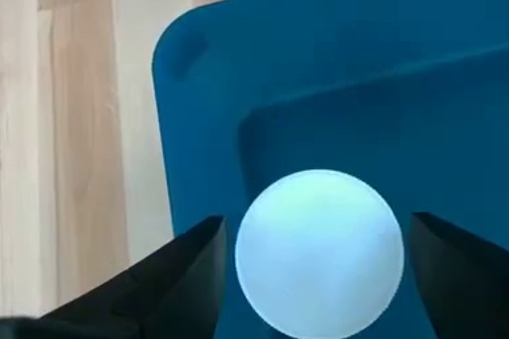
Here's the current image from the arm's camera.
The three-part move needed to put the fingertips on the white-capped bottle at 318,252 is 0.001 meters right, 0.007 meters down and 0.002 meters forward.
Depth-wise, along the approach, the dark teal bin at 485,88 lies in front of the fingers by 0.094 meters.
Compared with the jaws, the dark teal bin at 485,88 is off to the right.
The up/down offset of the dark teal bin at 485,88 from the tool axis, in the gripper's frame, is 0.019 meters up.
